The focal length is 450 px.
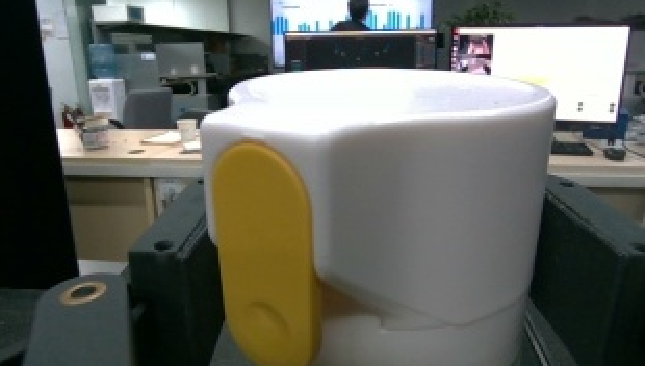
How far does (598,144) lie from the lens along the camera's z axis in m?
1.67

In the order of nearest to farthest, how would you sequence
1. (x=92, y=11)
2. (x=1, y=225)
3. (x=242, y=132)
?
(x=242, y=132), (x=1, y=225), (x=92, y=11)

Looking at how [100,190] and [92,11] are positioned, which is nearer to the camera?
[100,190]

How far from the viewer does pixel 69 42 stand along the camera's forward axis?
4.26 meters

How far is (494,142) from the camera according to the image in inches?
2.39

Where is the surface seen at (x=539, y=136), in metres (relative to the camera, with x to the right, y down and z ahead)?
(0.032, -0.007, 0.066)

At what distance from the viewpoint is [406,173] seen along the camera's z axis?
0.06 m

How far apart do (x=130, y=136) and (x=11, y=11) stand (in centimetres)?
88.6

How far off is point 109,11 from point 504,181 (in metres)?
5.28

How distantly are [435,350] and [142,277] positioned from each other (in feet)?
0.15

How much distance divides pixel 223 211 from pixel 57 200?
4.288 ft

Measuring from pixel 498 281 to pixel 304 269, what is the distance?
0.100 feet

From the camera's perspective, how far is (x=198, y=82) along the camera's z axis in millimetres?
4465

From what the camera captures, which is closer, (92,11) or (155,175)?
(155,175)

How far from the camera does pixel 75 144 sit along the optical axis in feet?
5.64

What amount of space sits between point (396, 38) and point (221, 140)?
1.68 meters

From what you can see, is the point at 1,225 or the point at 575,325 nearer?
the point at 575,325

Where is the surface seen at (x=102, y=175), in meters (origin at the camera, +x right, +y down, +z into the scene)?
(-0.699, -0.024, 1.465)

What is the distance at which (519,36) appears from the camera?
169.9 cm

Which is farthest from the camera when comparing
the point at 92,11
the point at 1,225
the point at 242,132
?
the point at 92,11

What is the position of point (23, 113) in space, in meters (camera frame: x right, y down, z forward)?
(-0.725, -0.170, 1.115)

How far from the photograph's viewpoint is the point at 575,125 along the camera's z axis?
171.3 centimetres

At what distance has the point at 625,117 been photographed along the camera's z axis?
167.3cm
